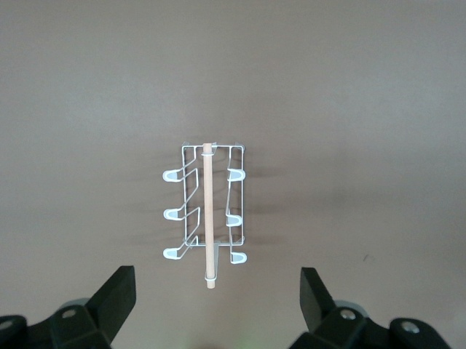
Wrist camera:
For the jaws to reach the wooden rod at (207, 145), they need to travel 33 mm left, 87 mm up and 291 mm forward.
